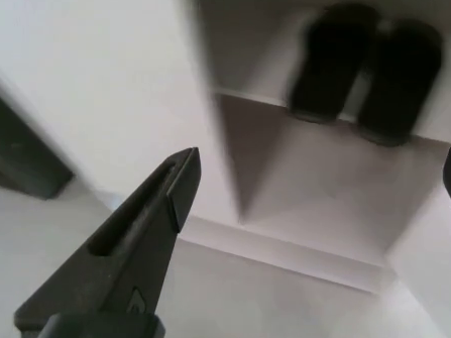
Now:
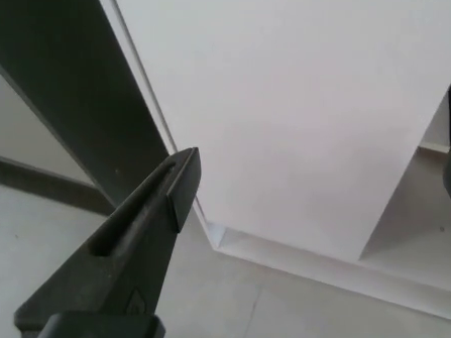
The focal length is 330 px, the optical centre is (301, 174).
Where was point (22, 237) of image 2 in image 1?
out of view
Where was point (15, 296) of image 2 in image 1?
out of view
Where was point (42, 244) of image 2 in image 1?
out of view
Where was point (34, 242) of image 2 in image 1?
out of view
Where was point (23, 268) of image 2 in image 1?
out of view
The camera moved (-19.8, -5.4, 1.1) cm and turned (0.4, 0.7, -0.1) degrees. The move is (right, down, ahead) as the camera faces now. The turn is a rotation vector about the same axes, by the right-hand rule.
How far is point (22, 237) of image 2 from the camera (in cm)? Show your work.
Same point in image 1: out of view, so can't triangulate
Depth by eye ≈ 71.5 cm
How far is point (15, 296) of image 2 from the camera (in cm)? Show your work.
Same point in image 1: out of view, so can't triangulate
Depth by eye ≈ 66.3 cm
